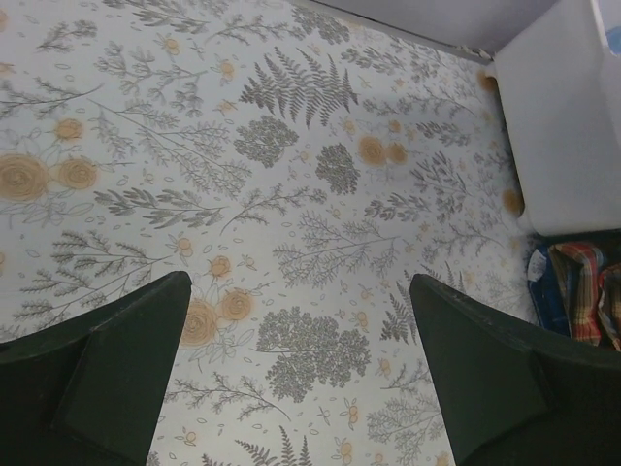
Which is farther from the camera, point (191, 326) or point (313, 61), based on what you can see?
point (313, 61)

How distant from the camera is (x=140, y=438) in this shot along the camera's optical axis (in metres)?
0.107

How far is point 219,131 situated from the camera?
0.381 metres

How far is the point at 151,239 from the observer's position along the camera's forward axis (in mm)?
332

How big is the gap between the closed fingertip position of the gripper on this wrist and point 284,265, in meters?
0.237

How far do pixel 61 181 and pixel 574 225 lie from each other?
594 millimetres

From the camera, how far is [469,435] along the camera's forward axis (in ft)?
0.325

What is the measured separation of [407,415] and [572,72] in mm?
470

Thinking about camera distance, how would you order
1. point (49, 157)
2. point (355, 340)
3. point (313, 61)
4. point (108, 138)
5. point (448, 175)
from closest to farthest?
1. point (49, 157)
2. point (108, 138)
3. point (355, 340)
4. point (313, 61)
5. point (448, 175)

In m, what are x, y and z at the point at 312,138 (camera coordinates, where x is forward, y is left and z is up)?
(0.431, -0.011, 0.111)

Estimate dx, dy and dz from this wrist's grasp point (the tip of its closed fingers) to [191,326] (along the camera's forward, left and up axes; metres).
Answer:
(0.183, 0.096, -0.061)

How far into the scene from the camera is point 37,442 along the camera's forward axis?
0.224 ft

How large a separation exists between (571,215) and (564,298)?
0.112 m

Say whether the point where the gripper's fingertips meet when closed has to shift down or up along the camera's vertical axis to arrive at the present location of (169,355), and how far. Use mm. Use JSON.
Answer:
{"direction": "down", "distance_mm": 23}

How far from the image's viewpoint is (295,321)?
0.379m

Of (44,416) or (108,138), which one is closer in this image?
(44,416)

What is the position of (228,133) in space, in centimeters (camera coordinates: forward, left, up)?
(38.5, 7.5, 10.4)

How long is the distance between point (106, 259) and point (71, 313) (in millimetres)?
48

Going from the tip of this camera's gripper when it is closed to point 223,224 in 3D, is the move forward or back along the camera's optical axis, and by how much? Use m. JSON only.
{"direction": "forward", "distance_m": 0.215}

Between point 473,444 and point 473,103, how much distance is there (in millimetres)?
595

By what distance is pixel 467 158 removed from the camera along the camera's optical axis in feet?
1.805

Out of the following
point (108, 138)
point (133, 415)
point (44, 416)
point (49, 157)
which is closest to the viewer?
point (44, 416)

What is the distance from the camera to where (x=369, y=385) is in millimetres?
403

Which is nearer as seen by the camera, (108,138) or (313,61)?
(108,138)

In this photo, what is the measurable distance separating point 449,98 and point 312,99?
240 millimetres

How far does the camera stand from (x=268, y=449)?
342 millimetres

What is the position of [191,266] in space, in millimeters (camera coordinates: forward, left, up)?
(343, 100, -27)
